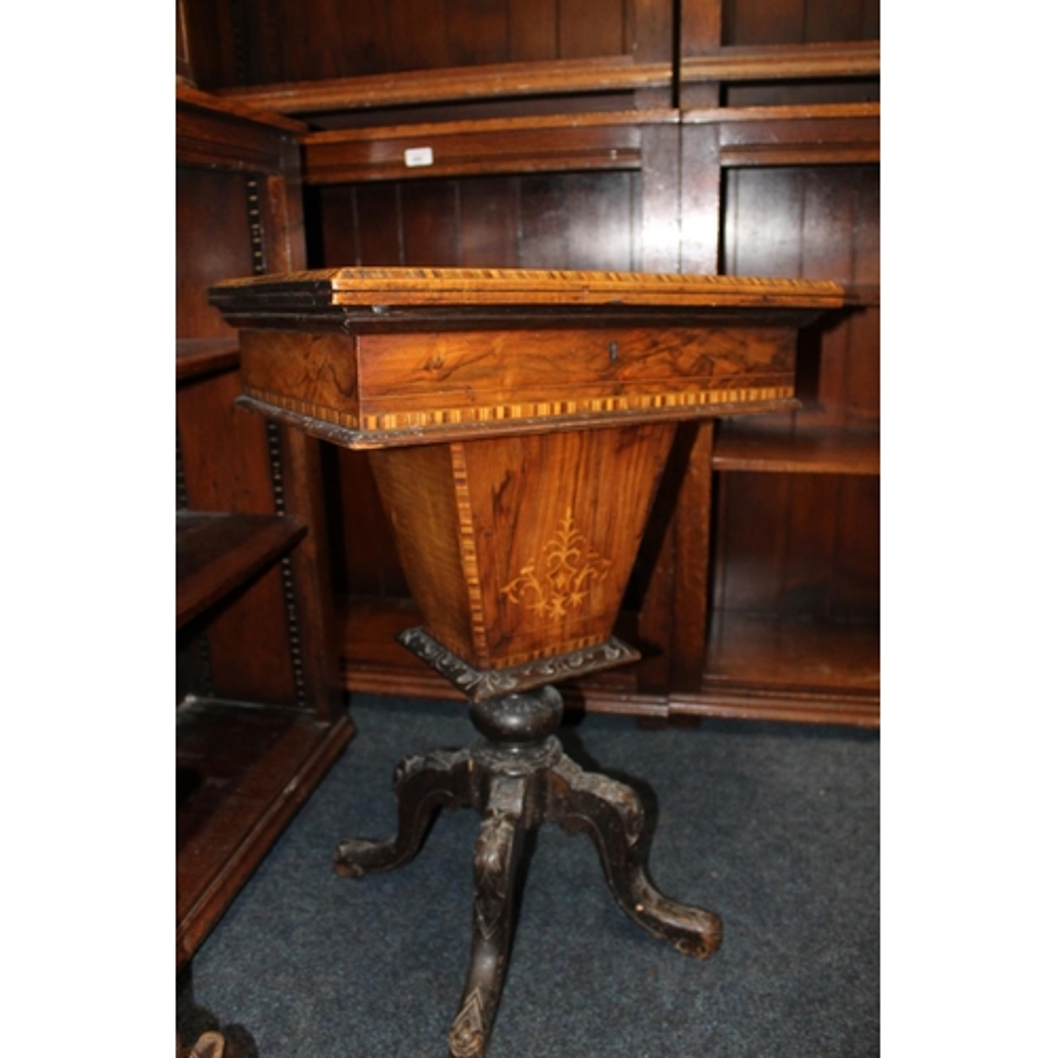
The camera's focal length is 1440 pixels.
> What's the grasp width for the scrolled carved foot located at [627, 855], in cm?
Somewhere near 5.7 cm.
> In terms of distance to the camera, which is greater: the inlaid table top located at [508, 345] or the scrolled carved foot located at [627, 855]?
The scrolled carved foot, it's more distant.
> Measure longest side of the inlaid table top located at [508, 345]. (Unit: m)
It's about 0.527 m long.
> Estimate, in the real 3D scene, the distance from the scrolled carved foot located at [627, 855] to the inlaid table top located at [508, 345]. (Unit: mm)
Around 591 mm.
